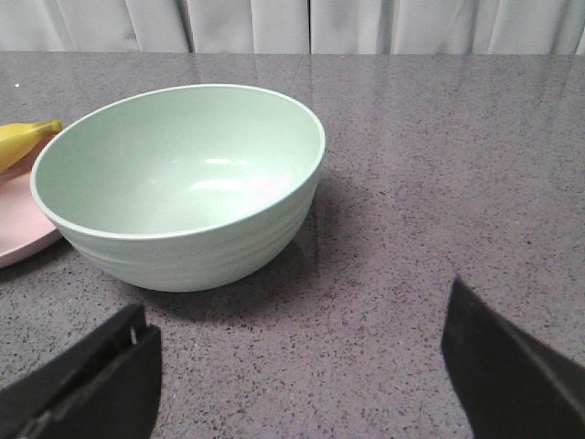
If you stood beside the camera facing the same way as the lens, which side is the banana on, left or right?
Left.
If the left and right halves of the photo were swapped, would the part of the bowl at pixel [179, 187] end up in the right half?
Yes.
To close up the packing gap between the gripper and the banana, which direction should the banana be pushed, as seen from the camera, left or right?
Right.
